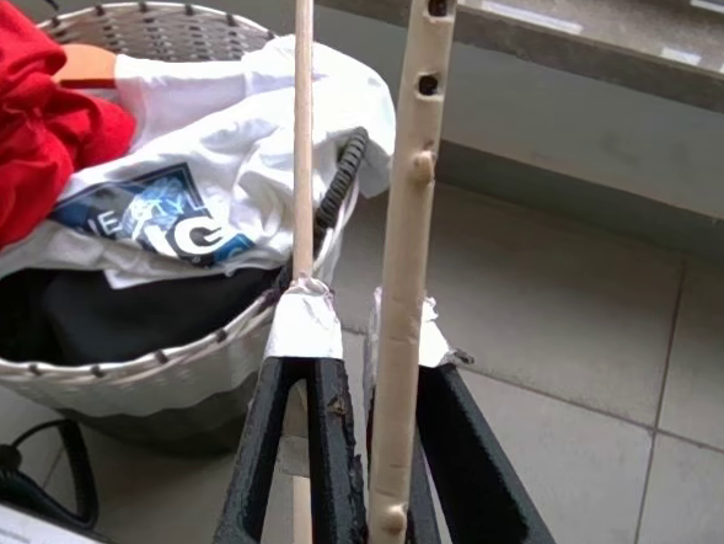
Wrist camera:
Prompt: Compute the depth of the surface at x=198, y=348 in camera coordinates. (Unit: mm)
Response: Approximately 522 millimetres.

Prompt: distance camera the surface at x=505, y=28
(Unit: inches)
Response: Approximately 31.3 inches.

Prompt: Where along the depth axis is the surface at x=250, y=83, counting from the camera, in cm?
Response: Approximately 62.7 centimetres.

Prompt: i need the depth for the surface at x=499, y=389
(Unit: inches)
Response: Approximately 35.4 inches.

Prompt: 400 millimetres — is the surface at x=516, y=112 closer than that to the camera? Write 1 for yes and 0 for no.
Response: 0

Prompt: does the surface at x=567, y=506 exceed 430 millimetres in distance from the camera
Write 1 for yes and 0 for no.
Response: 1

